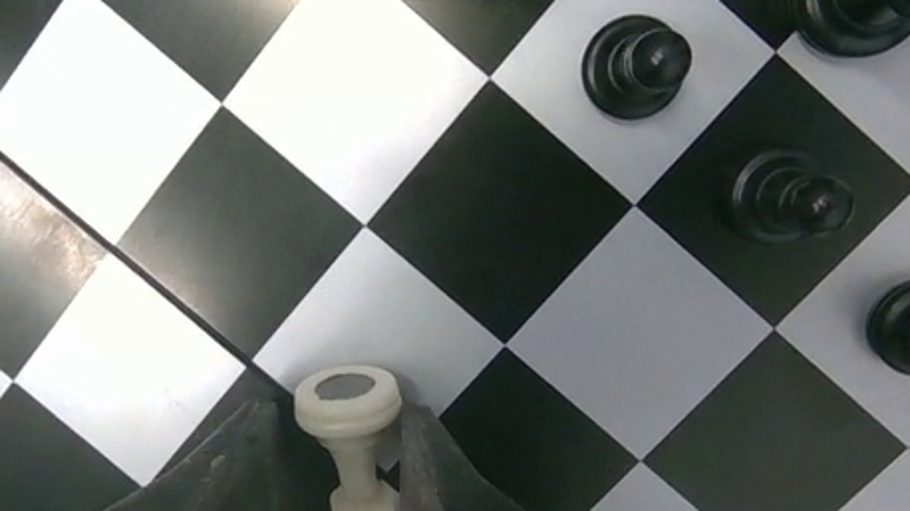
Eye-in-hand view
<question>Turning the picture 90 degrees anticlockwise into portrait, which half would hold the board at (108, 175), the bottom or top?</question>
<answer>bottom</answer>
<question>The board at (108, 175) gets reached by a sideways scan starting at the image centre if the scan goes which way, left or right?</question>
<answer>left</answer>
